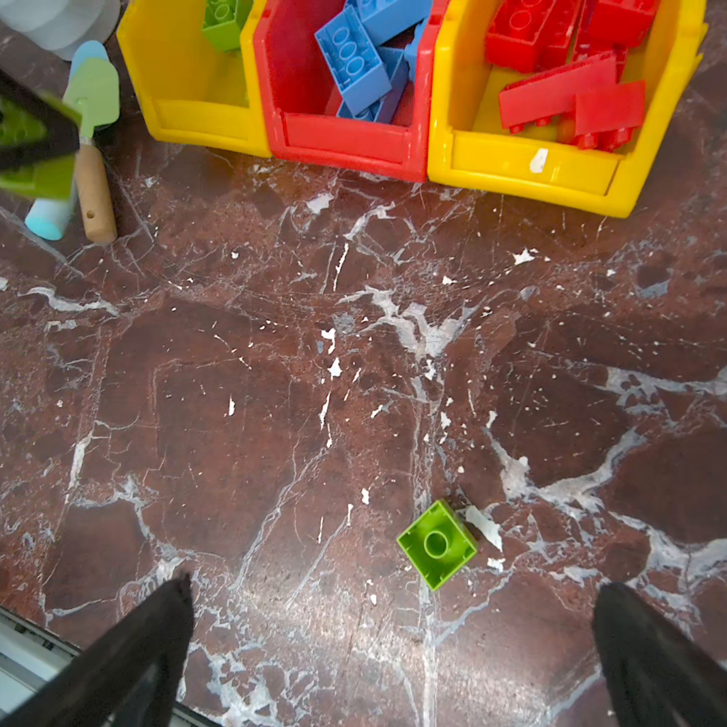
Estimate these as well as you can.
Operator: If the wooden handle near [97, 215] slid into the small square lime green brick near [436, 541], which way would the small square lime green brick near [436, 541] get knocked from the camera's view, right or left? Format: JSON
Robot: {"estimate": "right"}
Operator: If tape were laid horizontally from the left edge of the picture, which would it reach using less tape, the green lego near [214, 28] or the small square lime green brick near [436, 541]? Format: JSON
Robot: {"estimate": "the green lego"}
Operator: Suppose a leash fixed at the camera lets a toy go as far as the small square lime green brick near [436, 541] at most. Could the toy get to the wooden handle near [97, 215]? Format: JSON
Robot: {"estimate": "no"}
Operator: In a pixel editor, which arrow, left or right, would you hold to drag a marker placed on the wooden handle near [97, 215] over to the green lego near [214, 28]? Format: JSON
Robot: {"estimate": "right"}
